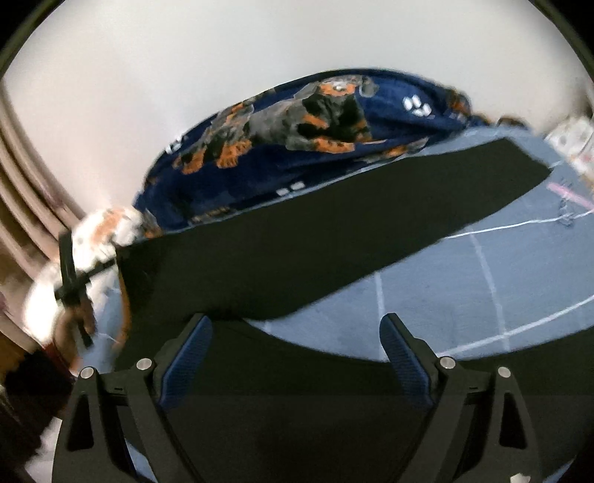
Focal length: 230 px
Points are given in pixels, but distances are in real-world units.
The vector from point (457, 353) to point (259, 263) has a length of 26.5 cm.
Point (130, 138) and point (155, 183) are 20.9 cm apart.
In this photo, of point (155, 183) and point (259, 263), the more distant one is point (155, 183).
